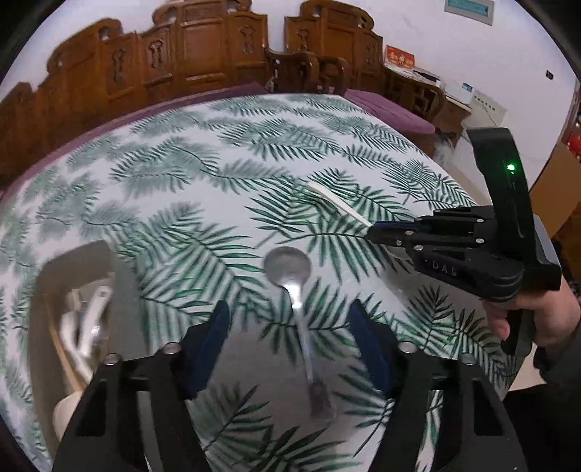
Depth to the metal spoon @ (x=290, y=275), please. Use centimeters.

20.2 centimeters

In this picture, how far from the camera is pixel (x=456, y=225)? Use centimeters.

16.2 centimeters

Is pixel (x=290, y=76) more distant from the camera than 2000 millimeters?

nope

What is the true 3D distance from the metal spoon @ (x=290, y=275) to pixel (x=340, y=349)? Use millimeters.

79 millimeters

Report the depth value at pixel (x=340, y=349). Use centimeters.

16.6 centimeters

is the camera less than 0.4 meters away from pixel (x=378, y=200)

yep

